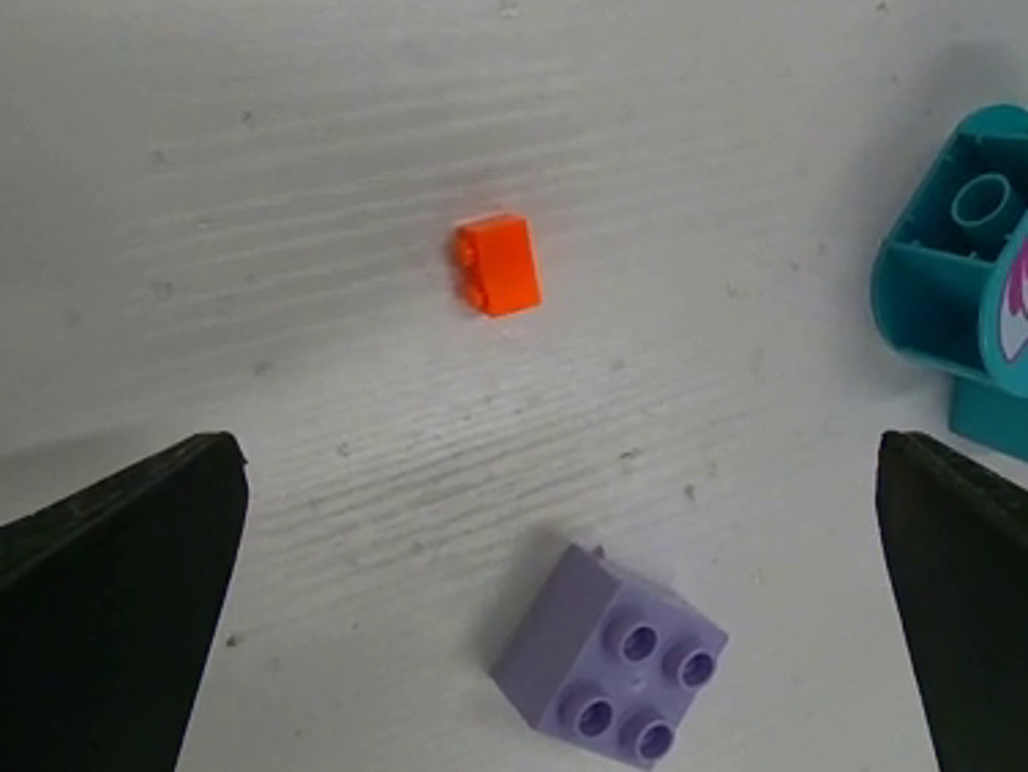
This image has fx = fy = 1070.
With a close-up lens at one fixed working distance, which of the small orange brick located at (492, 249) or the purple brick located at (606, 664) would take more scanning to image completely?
The purple brick
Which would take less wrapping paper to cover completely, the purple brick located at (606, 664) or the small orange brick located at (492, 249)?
The small orange brick
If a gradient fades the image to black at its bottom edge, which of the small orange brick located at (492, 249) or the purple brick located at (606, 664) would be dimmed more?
The purple brick
